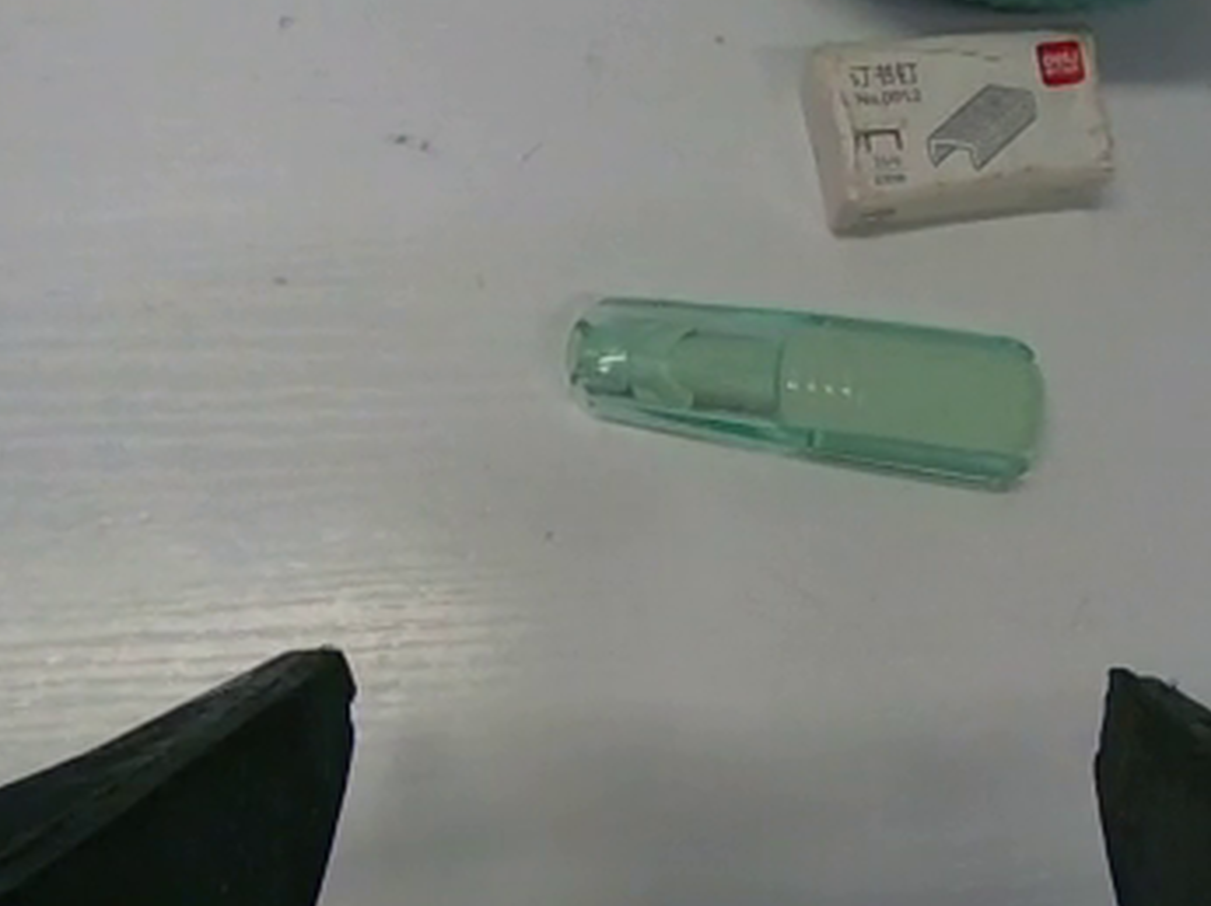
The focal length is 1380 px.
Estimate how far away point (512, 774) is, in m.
0.233
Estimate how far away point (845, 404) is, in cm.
24.1
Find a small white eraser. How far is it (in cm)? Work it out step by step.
Location: (936, 127)
Edge pixels: (813, 144), (1101, 107)
Span in pixels = √((1101 - 813)² + (144 - 107)²) = 290 px
Actual span ≈ 5.4 cm
Depth = focal length × actual span / span in pixels = 1380 × 5.4 / 290 = 25.7 cm
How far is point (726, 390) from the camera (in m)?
0.238
